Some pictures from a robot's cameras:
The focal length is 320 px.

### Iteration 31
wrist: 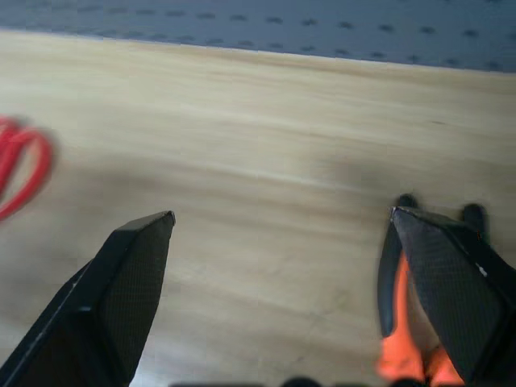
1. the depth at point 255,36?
approximately 8.9 in
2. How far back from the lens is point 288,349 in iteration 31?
approximately 7.2 in

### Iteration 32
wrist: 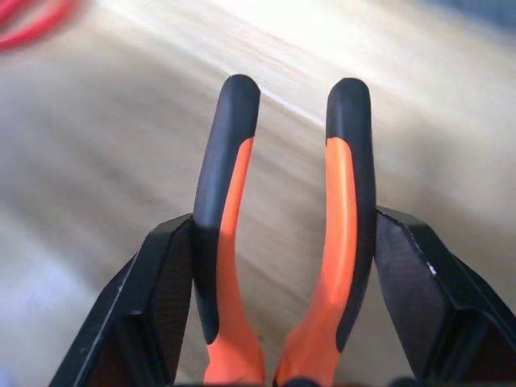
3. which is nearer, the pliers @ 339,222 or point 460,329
point 460,329
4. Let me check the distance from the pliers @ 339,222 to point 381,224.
approximately 0.5 in
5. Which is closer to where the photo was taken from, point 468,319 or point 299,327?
point 468,319
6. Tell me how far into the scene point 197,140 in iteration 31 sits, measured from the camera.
approximately 9.0 in
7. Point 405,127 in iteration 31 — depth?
approximately 8.2 in
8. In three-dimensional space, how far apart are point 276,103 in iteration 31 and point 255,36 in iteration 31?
approximately 2.0 in
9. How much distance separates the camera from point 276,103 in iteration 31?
approximately 9.0 in
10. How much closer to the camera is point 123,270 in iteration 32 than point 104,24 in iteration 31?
6.9 in
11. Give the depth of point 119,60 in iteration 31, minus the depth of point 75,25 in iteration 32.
2.2 in
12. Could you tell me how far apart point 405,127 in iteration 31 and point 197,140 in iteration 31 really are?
approximately 5.6 in
